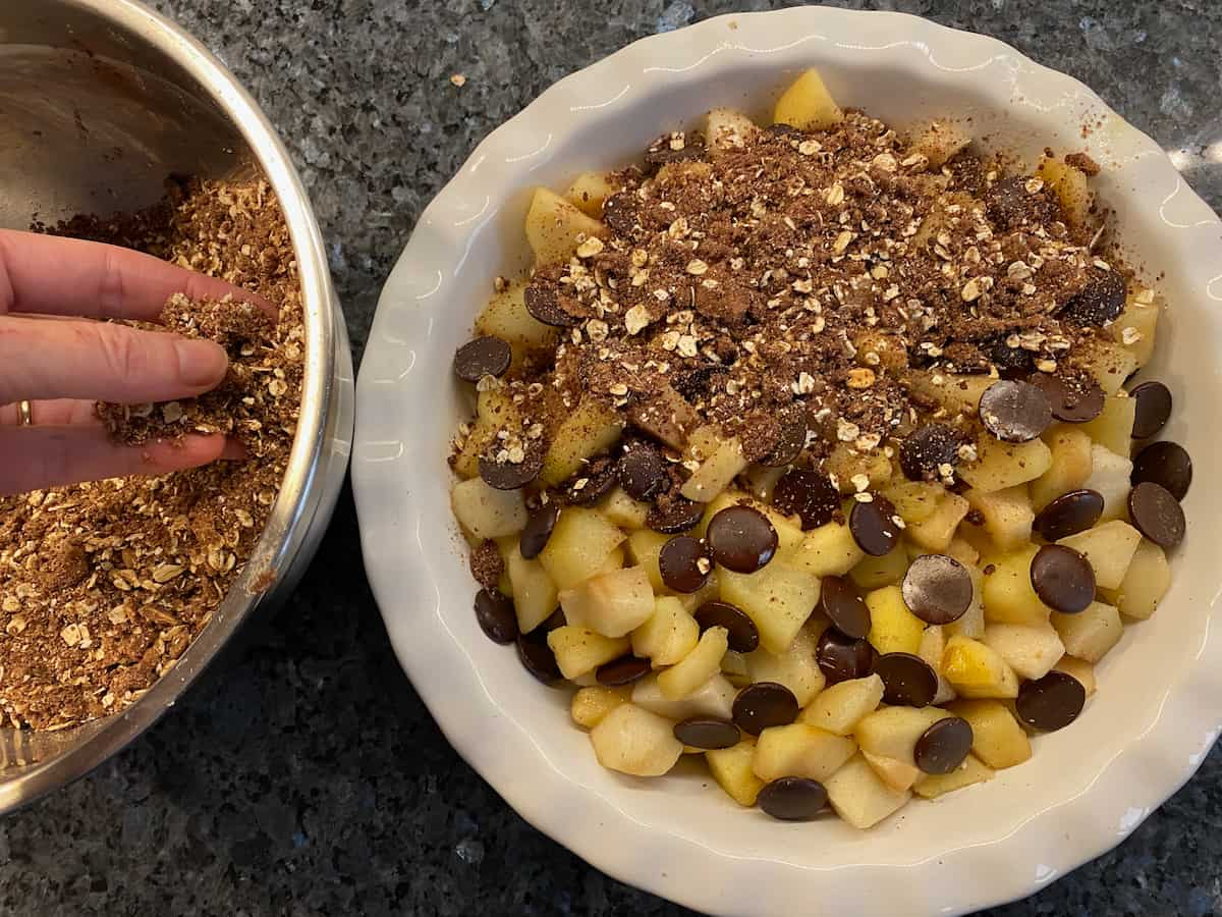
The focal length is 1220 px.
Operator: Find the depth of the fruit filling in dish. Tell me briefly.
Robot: About 34.8 centimeters.
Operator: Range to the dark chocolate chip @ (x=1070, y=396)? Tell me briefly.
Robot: It's 34.5 centimeters away.
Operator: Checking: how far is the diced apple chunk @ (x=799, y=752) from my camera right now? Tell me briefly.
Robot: About 33.7 centimeters from the camera.
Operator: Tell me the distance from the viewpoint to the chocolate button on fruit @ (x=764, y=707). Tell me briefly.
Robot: It's roughly 34.4 centimeters from the lens.
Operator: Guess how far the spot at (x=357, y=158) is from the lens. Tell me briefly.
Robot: Close to 42.1 centimeters.
